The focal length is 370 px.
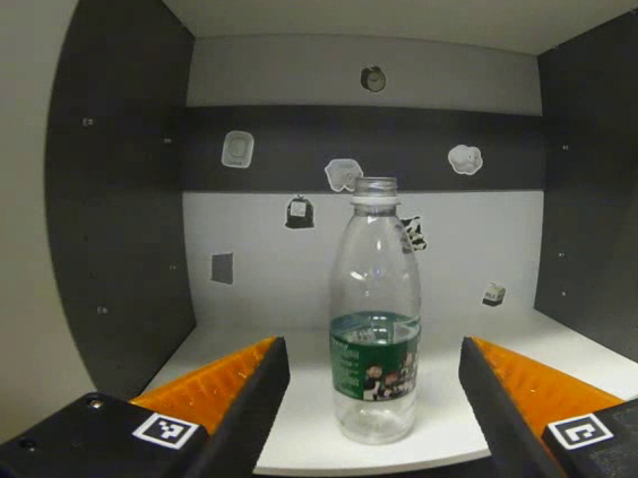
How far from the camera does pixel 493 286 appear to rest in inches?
18.28

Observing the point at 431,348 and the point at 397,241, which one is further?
the point at 431,348

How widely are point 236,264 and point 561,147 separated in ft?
1.489

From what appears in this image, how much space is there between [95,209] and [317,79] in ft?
0.997

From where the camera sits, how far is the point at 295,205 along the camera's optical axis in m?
0.432

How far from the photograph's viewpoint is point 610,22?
22.7 centimetres

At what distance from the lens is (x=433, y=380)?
1.085 feet

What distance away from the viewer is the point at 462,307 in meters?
0.471

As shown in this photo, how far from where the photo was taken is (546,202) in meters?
0.427

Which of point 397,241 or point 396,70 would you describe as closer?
point 397,241

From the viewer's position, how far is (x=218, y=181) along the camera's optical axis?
1.391 ft

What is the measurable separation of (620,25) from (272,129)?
1.425ft

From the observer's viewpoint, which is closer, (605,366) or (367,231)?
(367,231)

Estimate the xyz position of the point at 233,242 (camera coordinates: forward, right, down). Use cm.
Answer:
(44.1, -10.6, 0.7)

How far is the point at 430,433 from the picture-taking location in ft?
0.808

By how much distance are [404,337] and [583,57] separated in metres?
0.414

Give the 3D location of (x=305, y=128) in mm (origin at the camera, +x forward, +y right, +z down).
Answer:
(412, -18, -148)

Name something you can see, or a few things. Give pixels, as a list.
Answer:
- clear plastic bottle (374, 315)
